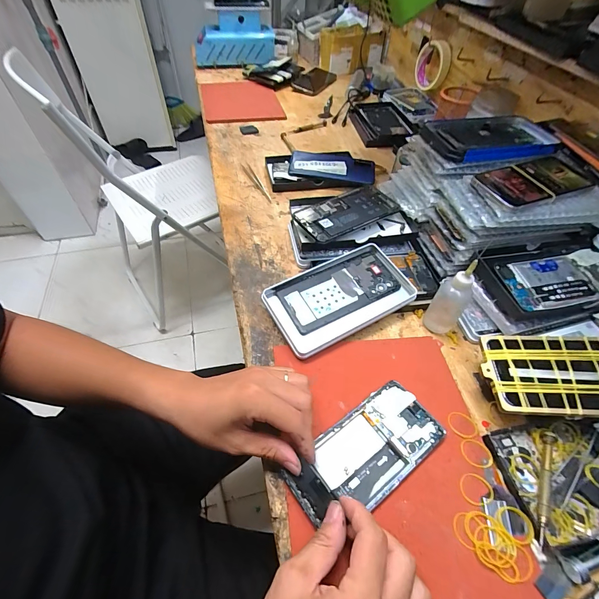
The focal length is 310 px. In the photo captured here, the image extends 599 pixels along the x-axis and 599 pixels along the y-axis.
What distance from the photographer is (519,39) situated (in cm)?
53.0

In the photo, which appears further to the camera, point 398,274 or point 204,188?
point 204,188

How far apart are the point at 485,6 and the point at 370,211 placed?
0.42m

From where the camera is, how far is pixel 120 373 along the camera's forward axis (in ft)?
1.00

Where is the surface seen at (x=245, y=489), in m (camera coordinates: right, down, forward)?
(-0.157, 0.549, 0.863)

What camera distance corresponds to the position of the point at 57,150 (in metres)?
1.43

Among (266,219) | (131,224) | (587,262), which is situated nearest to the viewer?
(587,262)

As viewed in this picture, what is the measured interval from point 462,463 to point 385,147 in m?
0.65

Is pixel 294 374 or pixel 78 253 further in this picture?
pixel 78 253

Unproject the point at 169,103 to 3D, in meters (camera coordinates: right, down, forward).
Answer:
(-0.809, -1.203, 1.942)

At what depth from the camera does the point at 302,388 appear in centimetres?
29.7

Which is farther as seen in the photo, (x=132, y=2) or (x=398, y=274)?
(x=132, y=2)

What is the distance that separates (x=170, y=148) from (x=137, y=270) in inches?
35.56

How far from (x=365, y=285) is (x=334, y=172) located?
11.00 inches

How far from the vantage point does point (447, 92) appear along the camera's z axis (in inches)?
26.96

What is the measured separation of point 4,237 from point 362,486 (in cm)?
169.4

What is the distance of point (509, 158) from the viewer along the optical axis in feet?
1.41

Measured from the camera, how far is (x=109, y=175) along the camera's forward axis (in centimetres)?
69.3

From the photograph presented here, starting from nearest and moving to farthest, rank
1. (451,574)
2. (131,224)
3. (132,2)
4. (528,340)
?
(451,574), (528,340), (131,224), (132,2)

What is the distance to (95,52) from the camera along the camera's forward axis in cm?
137.6

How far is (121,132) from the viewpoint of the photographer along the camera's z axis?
1656 mm

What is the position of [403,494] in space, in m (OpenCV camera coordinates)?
(0.095, 0.180, 0.282)

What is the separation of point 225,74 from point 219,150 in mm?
403
